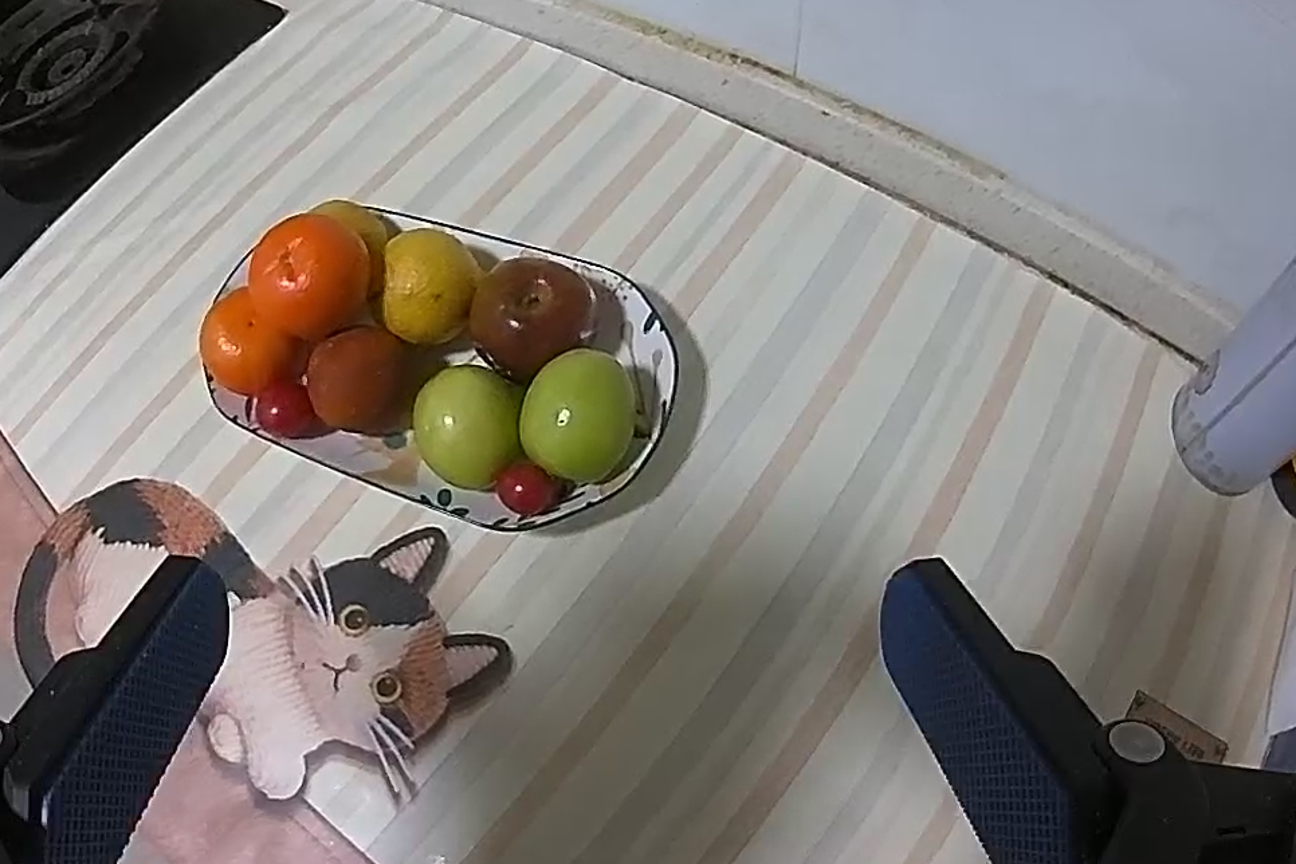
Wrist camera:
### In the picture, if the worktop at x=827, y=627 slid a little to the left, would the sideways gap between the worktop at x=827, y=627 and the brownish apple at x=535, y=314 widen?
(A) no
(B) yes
A

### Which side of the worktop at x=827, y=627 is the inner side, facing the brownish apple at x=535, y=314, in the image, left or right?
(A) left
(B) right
A

